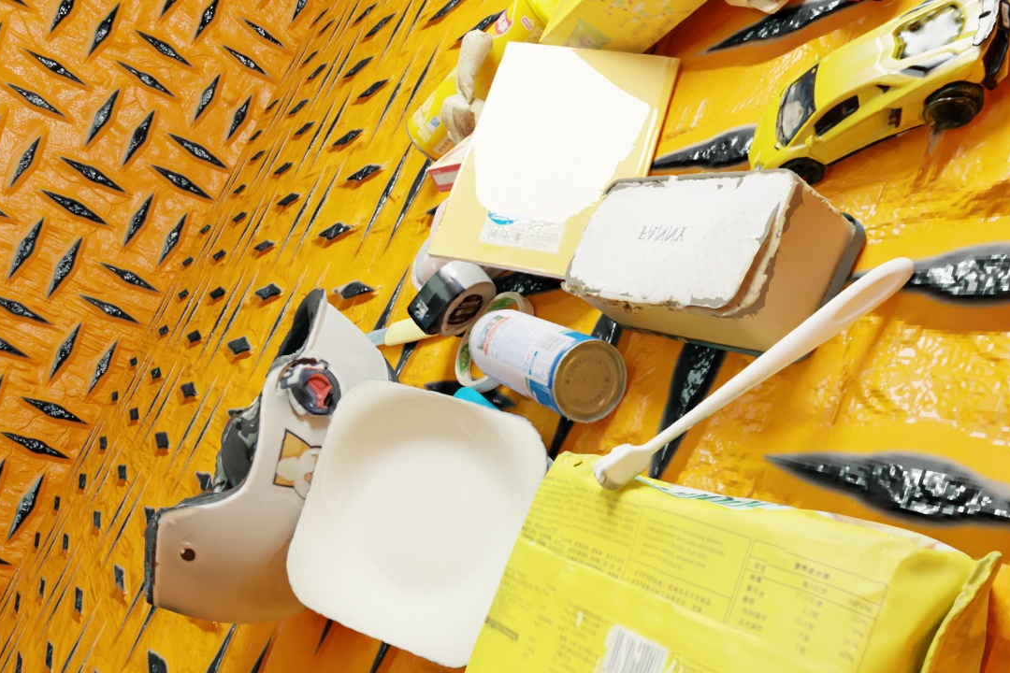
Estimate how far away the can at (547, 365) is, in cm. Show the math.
Edges: (474, 324), (622, 397)
Physical size ≈ 11.2 cm
Size in the image = sqrt((622 - 474)^2 + (397 - 324)^2) = 165 px
Focal length ≈ 860 px
Distance from the camera = focal length * physical size / size in the image = 860 * 11.2 / 165 = 58.4 cm
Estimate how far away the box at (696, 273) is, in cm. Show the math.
Edges: (588, 221), (847, 279)
Physical size ≈ 15.1 cm
Size in the image = sqrt((847 - 588)^2 + (279 - 221)^2) = 265 px
Distance from the camera = focal length * physical size / size in the image = 860 * 15.1 / 265 = 49.0 cm
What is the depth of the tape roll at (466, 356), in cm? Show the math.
Edges: (514, 291), (468, 387)
Physical size ≈ 8.5 cm
Size in the image = sqrt((514 - 468)^2 + (387 - 291)^2) = 106 px
Distance from the camera = focal length * physical size / size in the image = 860 * 8.5 / 106 = 69.0 cm
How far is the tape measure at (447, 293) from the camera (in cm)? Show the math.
Edges: (483, 269), (422, 330)
Physical size ≈ 7.3 cm
Size in the image = sqrt((483 - 422)^2 + (330 - 269)^2) = 86 px
Distance from the camera = focal length * physical size / size in the image = 860 * 7.3 / 86 = 73.0 cm
